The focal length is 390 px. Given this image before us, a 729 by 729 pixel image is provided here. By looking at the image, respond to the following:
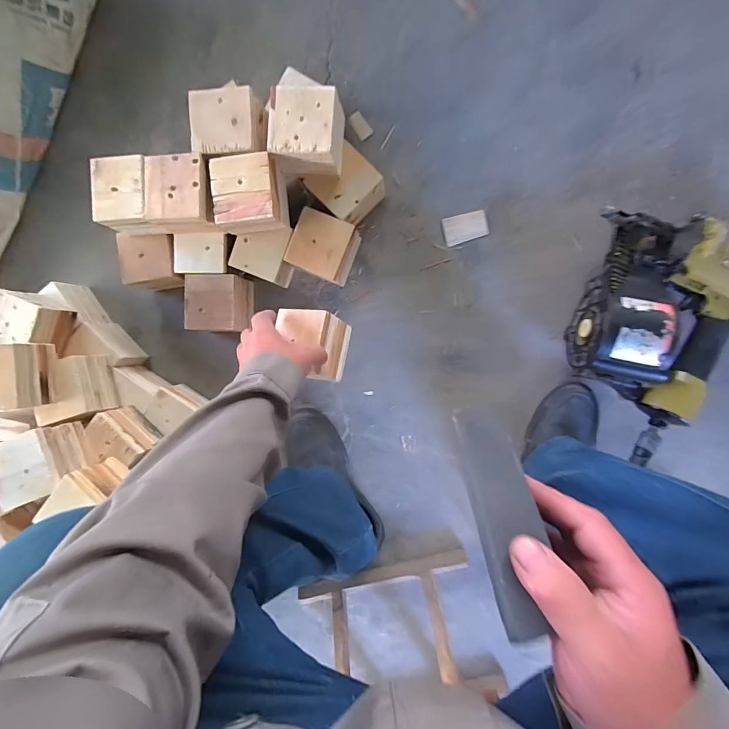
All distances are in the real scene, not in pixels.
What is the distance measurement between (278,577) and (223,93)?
2.153 feet

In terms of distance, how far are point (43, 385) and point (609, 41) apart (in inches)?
41.43

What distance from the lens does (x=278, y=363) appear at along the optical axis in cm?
46.3

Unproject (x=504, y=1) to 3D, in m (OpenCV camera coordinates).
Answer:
(0.236, -0.613, 0.660)

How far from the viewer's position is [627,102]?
640 mm

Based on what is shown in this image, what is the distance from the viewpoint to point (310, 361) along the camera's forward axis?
504 millimetres

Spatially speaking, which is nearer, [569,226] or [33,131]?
[569,226]

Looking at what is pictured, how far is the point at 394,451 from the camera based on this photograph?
2.276 ft

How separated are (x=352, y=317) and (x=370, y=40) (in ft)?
1.603

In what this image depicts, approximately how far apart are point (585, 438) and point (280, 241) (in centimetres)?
58.6

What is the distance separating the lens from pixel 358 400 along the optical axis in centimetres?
69.8

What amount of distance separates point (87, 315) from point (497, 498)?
0.774 meters

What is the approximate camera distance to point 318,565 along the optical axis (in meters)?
0.535

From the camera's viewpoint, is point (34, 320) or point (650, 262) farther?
point (34, 320)

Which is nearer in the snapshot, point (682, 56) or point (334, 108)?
point (334, 108)

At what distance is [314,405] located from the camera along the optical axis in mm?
710

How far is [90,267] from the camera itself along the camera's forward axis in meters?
0.840

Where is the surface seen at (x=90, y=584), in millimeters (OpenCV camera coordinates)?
(-158, 127, 226)

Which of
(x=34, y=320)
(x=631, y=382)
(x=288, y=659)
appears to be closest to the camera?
(x=288, y=659)

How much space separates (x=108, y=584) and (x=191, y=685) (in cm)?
7.5

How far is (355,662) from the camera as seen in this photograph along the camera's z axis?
696mm

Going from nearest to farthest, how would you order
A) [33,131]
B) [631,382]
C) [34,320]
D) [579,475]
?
[579,475]
[631,382]
[34,320]
[33,131]

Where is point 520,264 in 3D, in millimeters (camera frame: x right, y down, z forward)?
(268, -172, 670)
